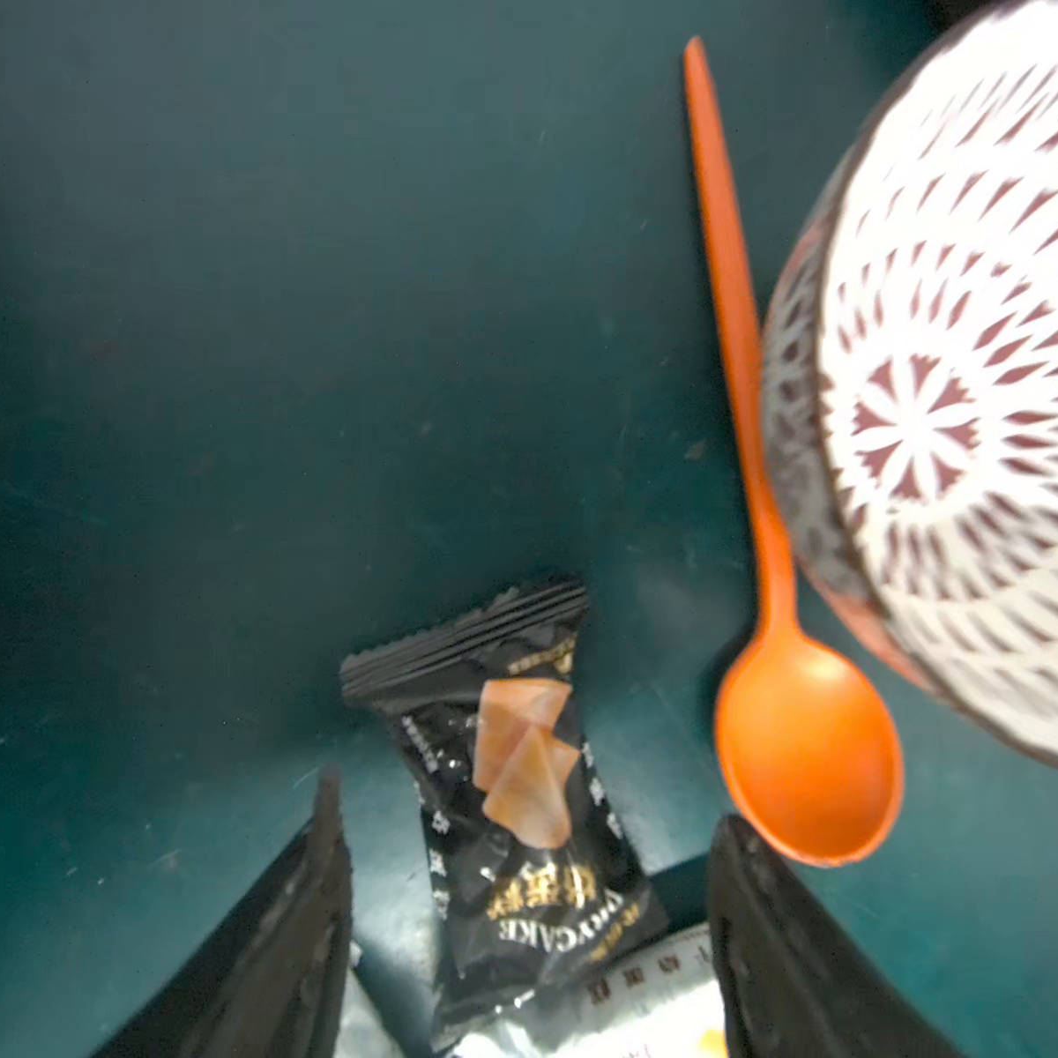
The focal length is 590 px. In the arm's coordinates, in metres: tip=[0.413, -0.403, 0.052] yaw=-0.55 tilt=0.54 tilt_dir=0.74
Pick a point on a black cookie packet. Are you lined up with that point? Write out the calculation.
Black cookie packet: at (518, 808)
Going straight down, the gripper lands at: (513, 785)
Offset right in the picture ~ 0.002 m
Offset up in the picture ~ -0.005 m
Picture right, in the arm's axes = (cos(yaw), sin(yaw)) = (cos(-0.55), sin(-0.55)) = (0.853, -0.523)
Picture up, in the arm's axes = (-sin(yaw), cos(yaw)) = (0.523, 0.853)
Move = offset right * picture right + offset up * picture up = 0.002 * (0.853, -0.523) + (-0.005) * (0.523, 0.853) = (-0.001, -0.005) m
Goal = tip + move = (0.413, -0.403) + (-0.001, -0.005) = (0.412, -0.408) m
Distance to move = sqrt((-0.001)**2 + (-0.005)**2) = 0.005 m
Lined up (within 0.02 m)? 0.005 < 0.02, so yes
